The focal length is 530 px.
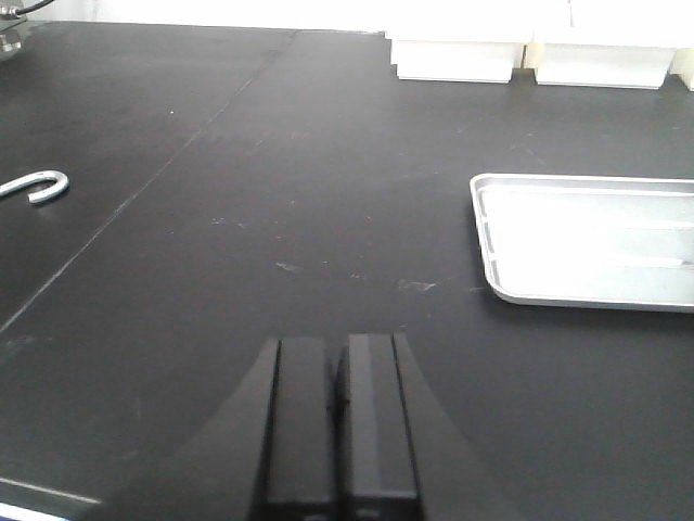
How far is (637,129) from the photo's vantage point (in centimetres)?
51.8

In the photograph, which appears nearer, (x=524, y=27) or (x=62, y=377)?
(x=62, y=377)

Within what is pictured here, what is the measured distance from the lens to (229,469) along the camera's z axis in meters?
0.072

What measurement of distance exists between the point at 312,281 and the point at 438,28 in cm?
36.9

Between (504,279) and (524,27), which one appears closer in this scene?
(504,279)

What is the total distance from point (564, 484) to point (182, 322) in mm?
210

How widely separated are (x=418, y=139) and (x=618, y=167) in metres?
0.174

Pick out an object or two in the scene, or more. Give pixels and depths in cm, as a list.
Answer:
- counter (272, 163): 47.9 cm
- silver tray (607, 244): 35.9 cm

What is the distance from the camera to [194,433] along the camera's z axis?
252mm

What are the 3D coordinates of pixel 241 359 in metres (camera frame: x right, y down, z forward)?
(-0.050, 0.065, 0.288)

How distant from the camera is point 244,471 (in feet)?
0.233

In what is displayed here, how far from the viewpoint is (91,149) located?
51.0 cm

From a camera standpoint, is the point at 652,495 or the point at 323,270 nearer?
the point at 652,495

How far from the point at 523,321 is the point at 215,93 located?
0.467 meters

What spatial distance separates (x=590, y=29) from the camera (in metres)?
0.556

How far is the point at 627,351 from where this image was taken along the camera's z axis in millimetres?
287

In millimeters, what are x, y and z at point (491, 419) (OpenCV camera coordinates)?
(75, 86, 254)

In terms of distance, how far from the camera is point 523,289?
1.063 feet
